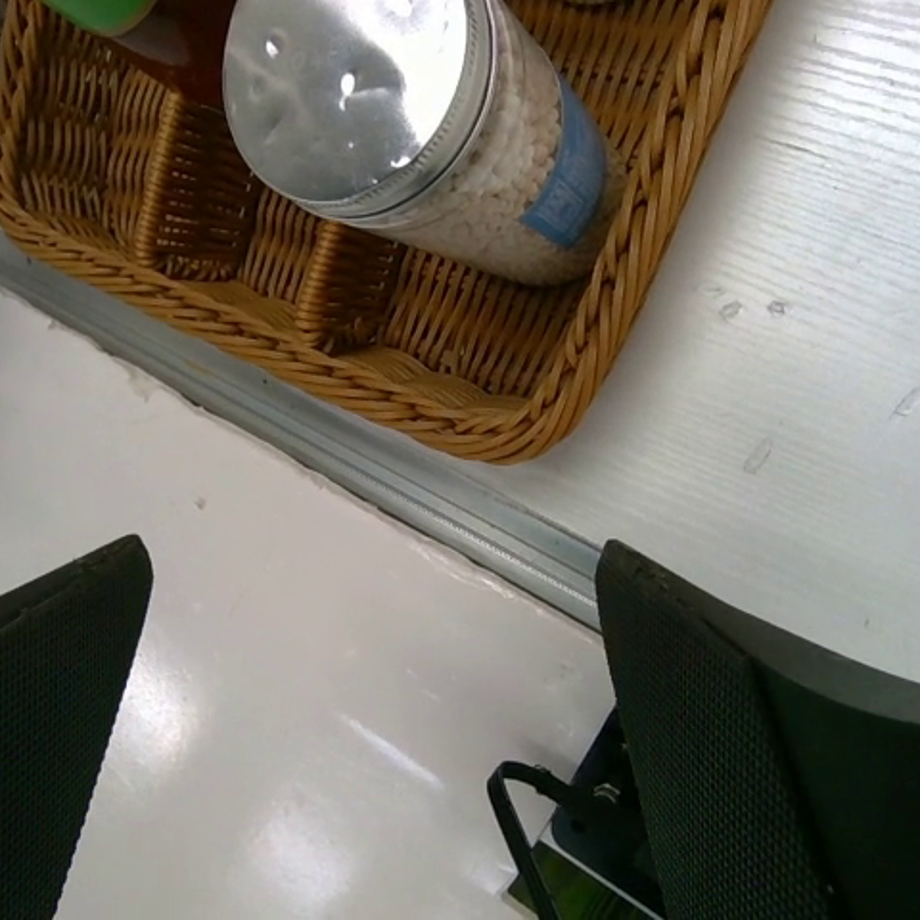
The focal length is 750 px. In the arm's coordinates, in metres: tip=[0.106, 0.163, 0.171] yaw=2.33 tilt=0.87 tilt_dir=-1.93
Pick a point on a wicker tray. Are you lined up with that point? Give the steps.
Wicker tray: at (123, 186)
Where the gripper would land if lowered vertically: (582, 467)
Error right in the image ≈ -0.230 m
Error up in the image ≈ 0.128 m
Image right, in the arm's axes = (cos(yaw), sin(yaw)) = (cos(2.33), sin(2.33)) = (-0.688, 0.725)
Image up, in the arm's axes = (-sin(yaw), cos(yaw)) = (-0.725, -0.688)
Move = error right × image right + error up × image up = -0.230 × (-0.688, 0.725) + 0.128 × (-0.725, -0.688) = (0.065, -0.255) m
Goal = tip + move = (0.106, 0.163) + (0.065, -0.255) = (0.171, -0.092) m
Distance to move = √(0.065² + (-0.255)²) = 0.263 m
Lined up (within 0.02 m)? 0.263 ≥ 0.02, so no
